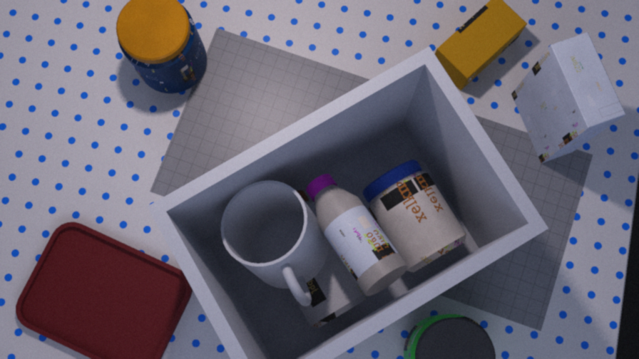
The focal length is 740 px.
**What is the distance between the camera and point (167,30) (mm)?**
approx. 810 mm

**Tell me the distance from the camera to the box @ (479,42). Report lengths in mm.**
approx. 876 mm

**distance from camera to the jar @ (413,215) (mm)?**
approx. 769 mm

**depth from camera for the mug @ (272,233)
Report lengths in mm.**
approx. 798 mm

